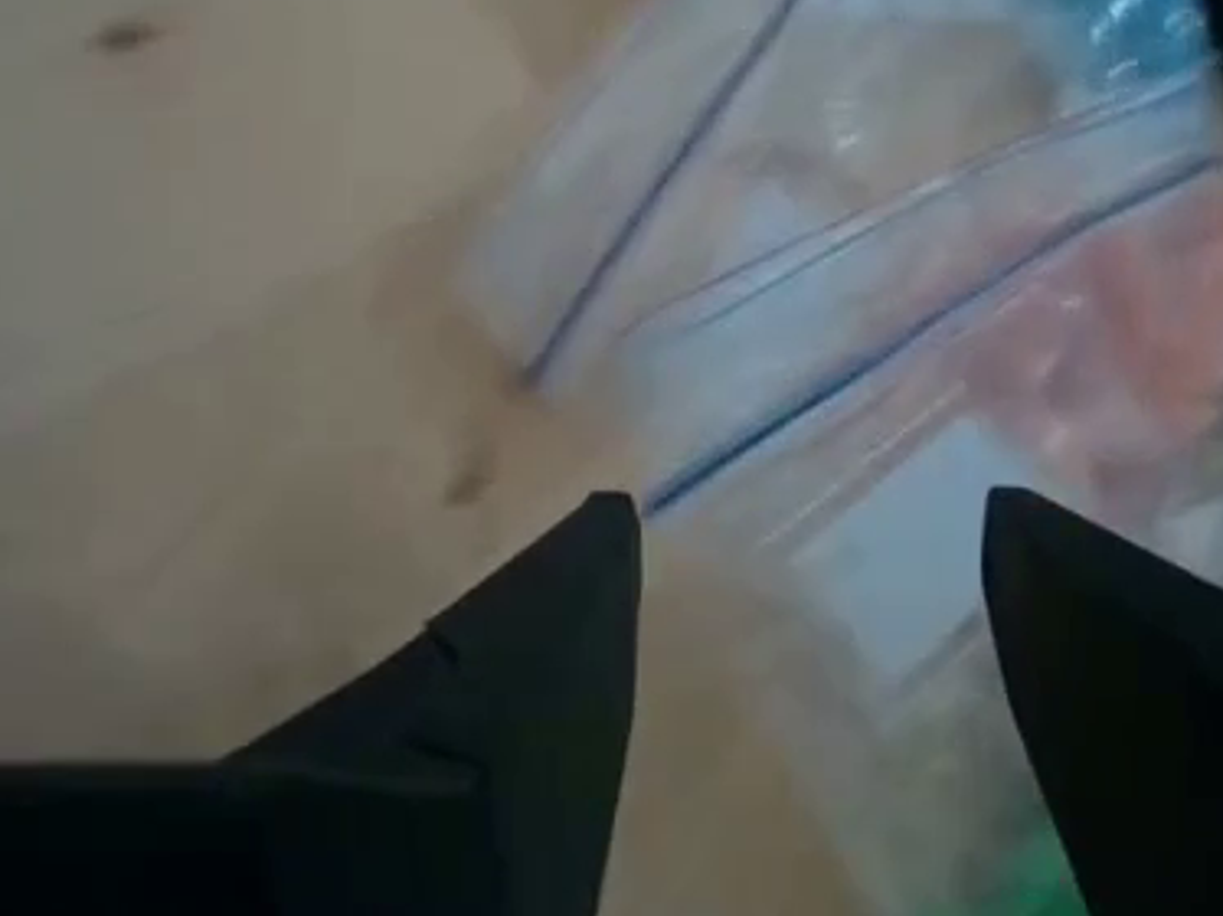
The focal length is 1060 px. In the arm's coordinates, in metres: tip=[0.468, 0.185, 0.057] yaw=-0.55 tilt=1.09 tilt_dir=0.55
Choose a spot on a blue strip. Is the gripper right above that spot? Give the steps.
Blue strip: pixel (730, 89)
Going straight down, the gripper lands at: (564, 638)
Error right in the image ≈ 0.021 m
Error up in the image ≈ 0.108 m
Image right, in the arm's axes = (cos(yaw), sin(yaw)) = (cos(-0.55), sin(-0.55)) = (0.853, -0.523)
Image up, in the arm's axes = (-sin(yaw), cos(yaw)) = (0.523, 0.853)
Move = error right × image right + error up × image up = 0.021 × (0.853, -0.523) + 0.108 × (0.523, 0.853) = (0.074, 0.081) m
Target = tip + move = (0.468, 0.185) + (0.074, 0.081) = (0.542, 0.266) m
Length of the move = √(0.074² + 0.081²) = 0.110 m
Lined up (within 0.02 m)? 0.110 ≥ 0.02, so no
